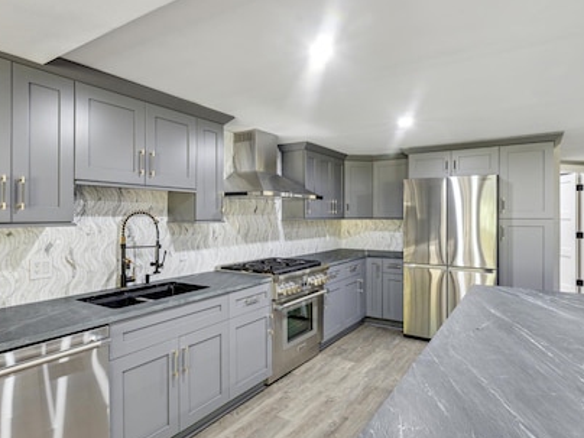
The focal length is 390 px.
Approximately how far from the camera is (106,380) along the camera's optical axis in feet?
6.38

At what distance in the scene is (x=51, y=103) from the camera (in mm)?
2021

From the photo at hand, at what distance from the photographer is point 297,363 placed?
376 cm

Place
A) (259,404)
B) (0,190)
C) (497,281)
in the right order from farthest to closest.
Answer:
(497,281), (259,404), (0,190)

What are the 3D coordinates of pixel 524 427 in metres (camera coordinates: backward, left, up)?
(-0.96, -0.53, -0.49)

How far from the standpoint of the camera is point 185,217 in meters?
3.08

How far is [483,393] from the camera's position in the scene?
44.6 inches

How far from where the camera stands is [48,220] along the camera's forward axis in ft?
6.57

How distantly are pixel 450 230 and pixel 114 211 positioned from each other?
3.55 m

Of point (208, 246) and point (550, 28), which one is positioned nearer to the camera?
point (550, 28)

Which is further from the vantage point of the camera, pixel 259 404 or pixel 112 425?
pixel 259 404

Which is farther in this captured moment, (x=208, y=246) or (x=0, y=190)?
(x=208, y=246)

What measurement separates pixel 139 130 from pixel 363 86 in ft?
4.96

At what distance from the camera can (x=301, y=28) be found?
178 cm

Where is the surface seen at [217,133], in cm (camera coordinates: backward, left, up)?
(-323, 64, 72)

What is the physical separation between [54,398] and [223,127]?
7.79 ft

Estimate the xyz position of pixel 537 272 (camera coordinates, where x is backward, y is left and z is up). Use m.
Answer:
(-4.37, -2.54, -0.56)

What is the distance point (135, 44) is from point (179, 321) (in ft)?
5.33

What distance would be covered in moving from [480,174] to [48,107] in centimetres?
429

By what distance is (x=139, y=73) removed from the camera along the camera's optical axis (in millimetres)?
2268

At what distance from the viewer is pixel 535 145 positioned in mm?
4352

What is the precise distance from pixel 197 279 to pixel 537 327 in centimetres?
235

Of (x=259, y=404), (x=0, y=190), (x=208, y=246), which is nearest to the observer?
(x=0, y=190)
